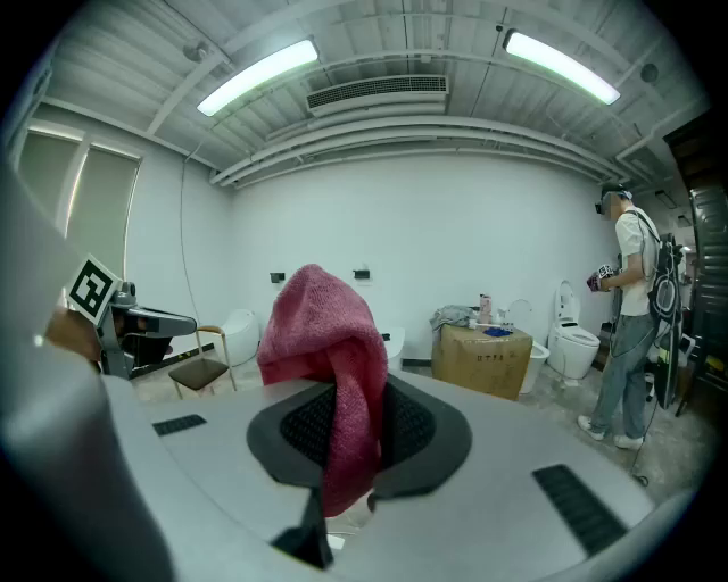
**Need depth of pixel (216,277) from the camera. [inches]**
Looks like 79 in.

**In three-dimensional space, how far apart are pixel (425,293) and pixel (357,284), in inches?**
approx 29 in

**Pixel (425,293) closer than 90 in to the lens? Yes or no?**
yes

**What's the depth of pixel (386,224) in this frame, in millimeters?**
Estimated at 1785 mm.

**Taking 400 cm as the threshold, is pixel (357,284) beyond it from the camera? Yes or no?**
no

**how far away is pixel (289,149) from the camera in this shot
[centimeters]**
160 cm from the camera.

